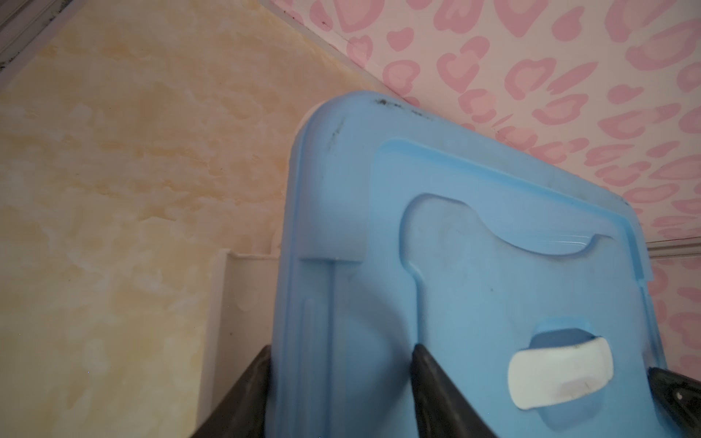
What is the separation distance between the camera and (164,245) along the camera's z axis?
21.8 cm

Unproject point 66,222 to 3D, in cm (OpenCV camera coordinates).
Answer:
(-21.6, 0.3, 19.2)

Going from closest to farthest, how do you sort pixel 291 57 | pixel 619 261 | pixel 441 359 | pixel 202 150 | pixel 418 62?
pixel 441 359 → pixel 619 261 → pixel 202 150 → pixel 291 57 → pixel 418 62

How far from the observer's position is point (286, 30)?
13.06 inches

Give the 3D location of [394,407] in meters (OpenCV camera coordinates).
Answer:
(0.018, 0.061, 0.084)

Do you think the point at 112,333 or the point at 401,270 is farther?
the point at 112,333

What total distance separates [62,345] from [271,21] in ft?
1.240

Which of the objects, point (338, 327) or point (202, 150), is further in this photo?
point (202, 150)

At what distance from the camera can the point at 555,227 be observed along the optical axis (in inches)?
6.06

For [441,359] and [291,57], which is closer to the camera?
[441,359]

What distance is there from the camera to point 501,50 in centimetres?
33.8

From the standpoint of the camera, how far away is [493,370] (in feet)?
0.368

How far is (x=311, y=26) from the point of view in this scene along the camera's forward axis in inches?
14.47

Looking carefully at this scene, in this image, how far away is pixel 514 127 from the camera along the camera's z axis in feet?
1.428

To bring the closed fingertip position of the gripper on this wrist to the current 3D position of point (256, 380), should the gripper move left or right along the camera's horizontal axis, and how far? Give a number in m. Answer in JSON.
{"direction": "left", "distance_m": 0.025}

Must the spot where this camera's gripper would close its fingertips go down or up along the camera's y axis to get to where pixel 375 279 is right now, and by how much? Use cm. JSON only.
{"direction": "up", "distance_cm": 3.0}

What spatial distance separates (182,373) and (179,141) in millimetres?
197

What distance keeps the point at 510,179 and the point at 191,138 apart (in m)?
0.275

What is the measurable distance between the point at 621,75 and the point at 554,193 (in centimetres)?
34.4

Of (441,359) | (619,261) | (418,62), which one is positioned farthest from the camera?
(418,62)

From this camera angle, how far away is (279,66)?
1.029 feet

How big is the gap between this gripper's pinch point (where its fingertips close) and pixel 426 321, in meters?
0.038

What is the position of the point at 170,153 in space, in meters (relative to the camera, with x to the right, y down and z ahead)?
(-0.164, -0.058, 0.236)

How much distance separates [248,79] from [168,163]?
0.132m

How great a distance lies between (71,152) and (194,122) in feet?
0.319

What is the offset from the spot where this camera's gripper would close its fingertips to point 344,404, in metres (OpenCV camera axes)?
(0.002, 0.002, -0.020)

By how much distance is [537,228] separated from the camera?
0.147 m
